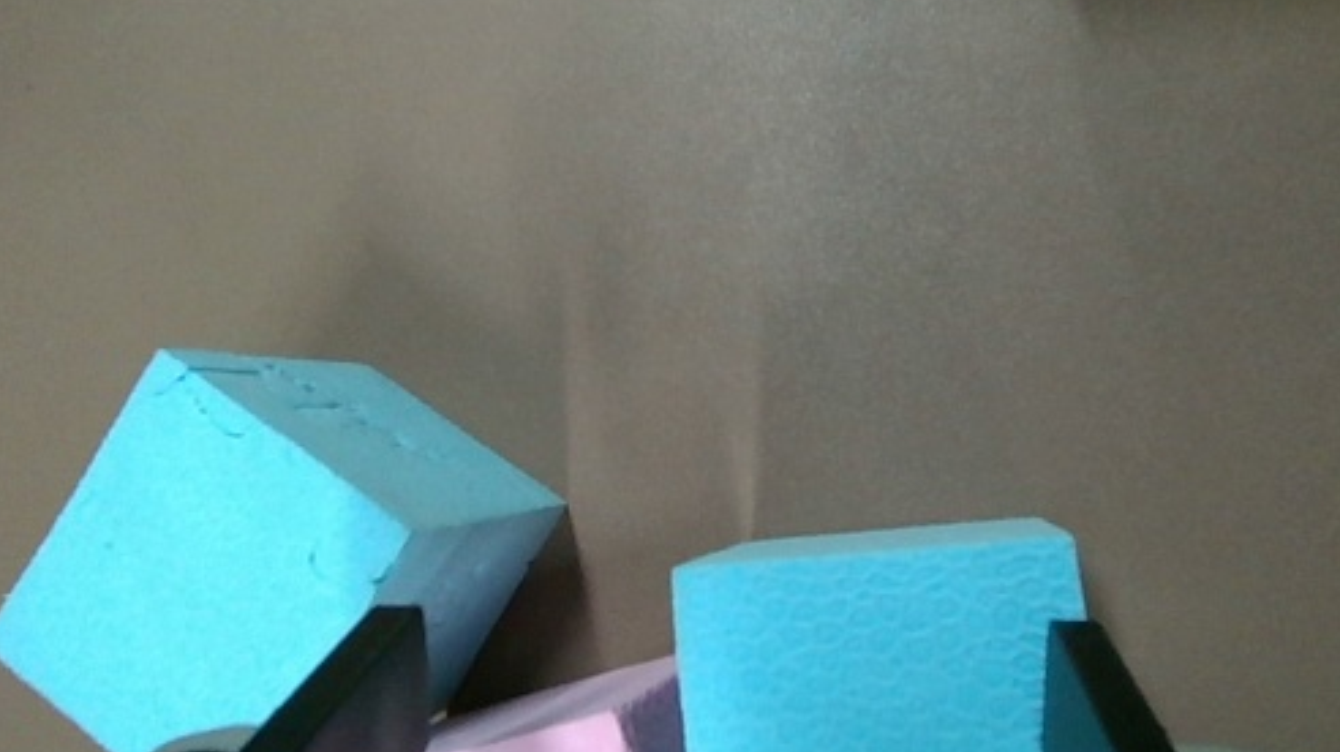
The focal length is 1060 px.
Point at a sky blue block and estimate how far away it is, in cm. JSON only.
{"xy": [260, 499], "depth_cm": 17.3}
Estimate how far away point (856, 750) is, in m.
0.150
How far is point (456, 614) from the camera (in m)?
0.201
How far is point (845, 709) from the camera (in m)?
0.151
